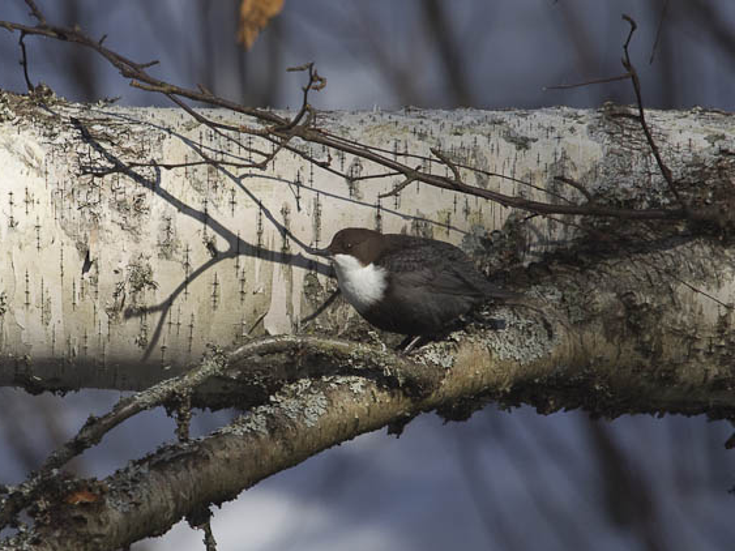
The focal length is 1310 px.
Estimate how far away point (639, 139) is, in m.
1.183
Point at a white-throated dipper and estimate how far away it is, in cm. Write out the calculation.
Position in the image: (407, 282)
Opposite edges: (313, 251), (517, 298)
Span in the image = √((517 − 313)² + (298 − 251)²) = 209 px
True span ≈ 18.0 cm
Depth = focal length × true span / span in the image = 1310 × 18.0 / 209 = 112.8 cm
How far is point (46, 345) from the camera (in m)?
1.139
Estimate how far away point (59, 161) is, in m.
1.122
